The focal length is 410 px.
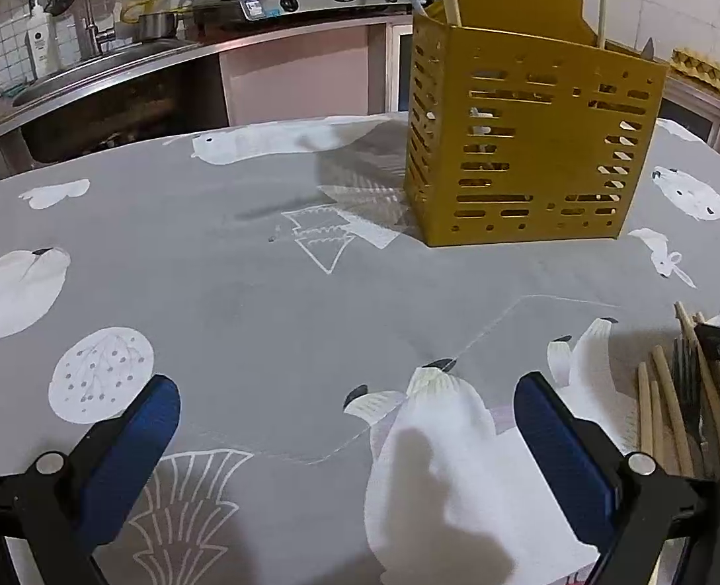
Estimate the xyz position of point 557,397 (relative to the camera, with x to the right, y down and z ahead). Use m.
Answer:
(0.051, 0.028, 0.095)

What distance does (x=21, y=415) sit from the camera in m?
0.142

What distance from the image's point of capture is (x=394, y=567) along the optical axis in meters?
0.117

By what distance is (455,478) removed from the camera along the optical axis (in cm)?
14.2

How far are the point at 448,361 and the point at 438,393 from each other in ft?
0.059

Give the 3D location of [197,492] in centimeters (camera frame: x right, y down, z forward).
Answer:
(-6.1, 7.7, 13.4)

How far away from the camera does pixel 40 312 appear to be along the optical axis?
7.48 inches

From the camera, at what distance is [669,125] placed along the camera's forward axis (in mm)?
442

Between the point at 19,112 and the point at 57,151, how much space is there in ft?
0.567

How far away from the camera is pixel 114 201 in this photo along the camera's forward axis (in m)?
0.273

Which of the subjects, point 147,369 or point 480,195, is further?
point 480,195

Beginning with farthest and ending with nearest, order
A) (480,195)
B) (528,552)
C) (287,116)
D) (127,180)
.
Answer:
(287,116) → (127,180) → (480,195) → (528,552)

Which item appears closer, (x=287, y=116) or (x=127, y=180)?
(x=127, y=180)

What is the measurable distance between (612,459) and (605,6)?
297 millimetres

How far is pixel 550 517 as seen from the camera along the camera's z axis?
126 millimetres

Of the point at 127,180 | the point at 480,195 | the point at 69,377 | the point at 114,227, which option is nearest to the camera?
the point at 69,377

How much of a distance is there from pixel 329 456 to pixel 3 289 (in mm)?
242

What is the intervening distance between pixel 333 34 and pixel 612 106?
1.093 m

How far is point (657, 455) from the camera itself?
0.450 feet

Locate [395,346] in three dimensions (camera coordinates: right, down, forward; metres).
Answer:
(0.017, 0.025, 0.188)

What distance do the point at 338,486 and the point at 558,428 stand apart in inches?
3.37

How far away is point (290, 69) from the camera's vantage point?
1006 millimetres

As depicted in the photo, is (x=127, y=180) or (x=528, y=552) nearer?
(x=528, y=552)
